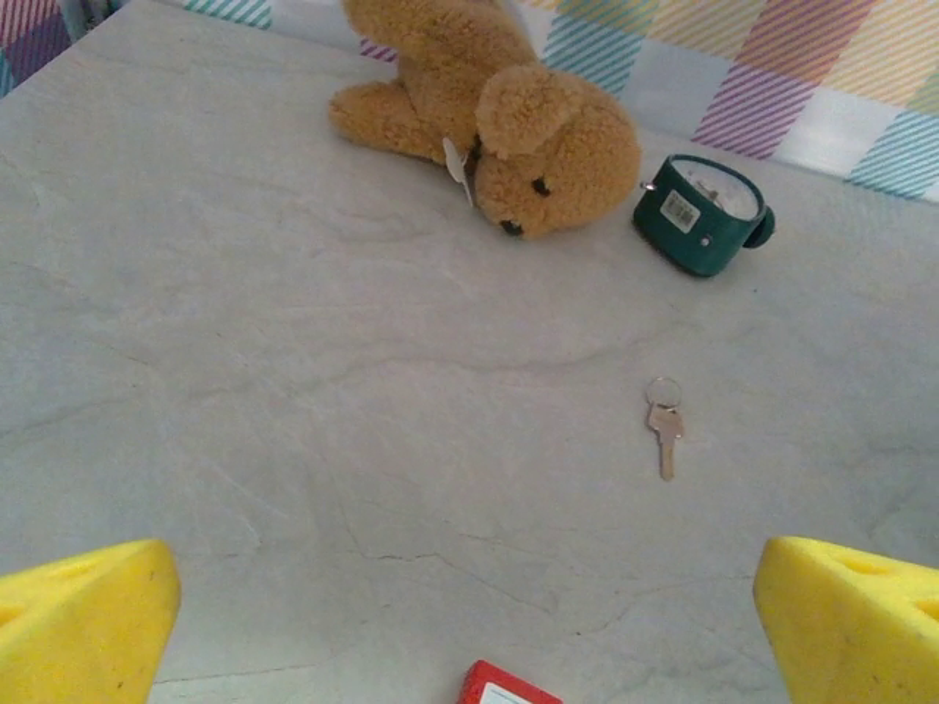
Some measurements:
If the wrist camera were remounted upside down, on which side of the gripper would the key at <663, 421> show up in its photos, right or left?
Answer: left
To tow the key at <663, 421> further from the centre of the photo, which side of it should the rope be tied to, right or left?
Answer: right
